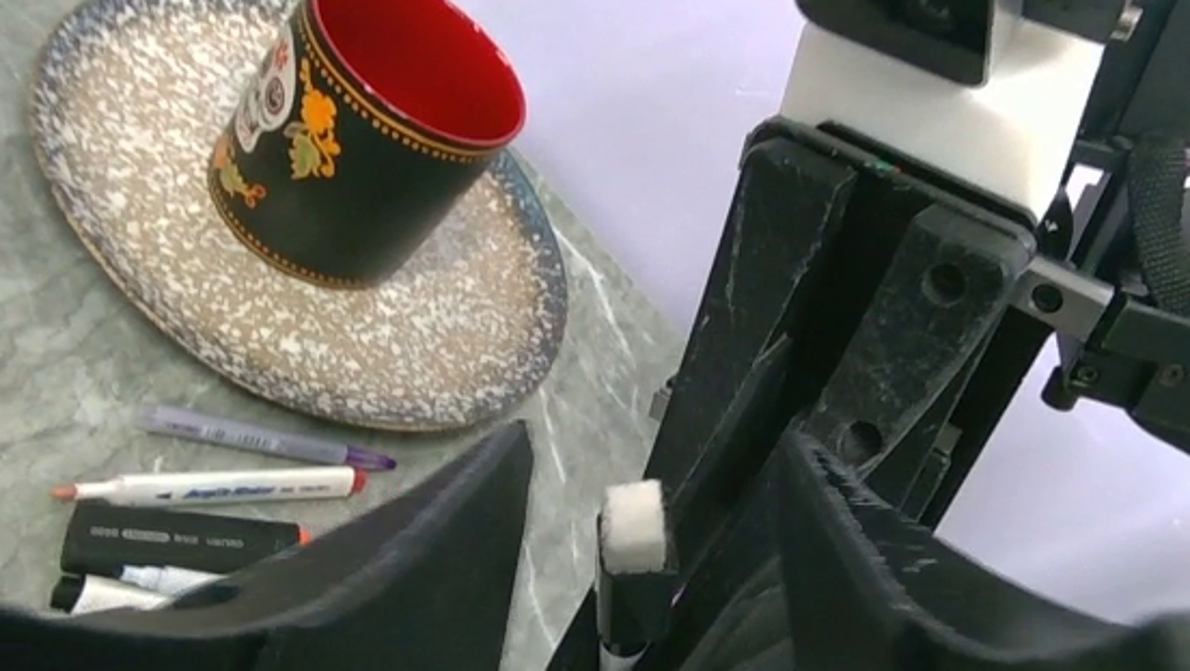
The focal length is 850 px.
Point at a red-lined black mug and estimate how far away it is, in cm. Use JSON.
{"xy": [358, 124], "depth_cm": 33.5}
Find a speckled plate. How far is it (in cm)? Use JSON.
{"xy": [130, 288], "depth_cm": 31.9}
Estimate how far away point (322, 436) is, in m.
0.37
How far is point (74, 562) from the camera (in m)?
0.27
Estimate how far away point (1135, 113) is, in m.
0.21
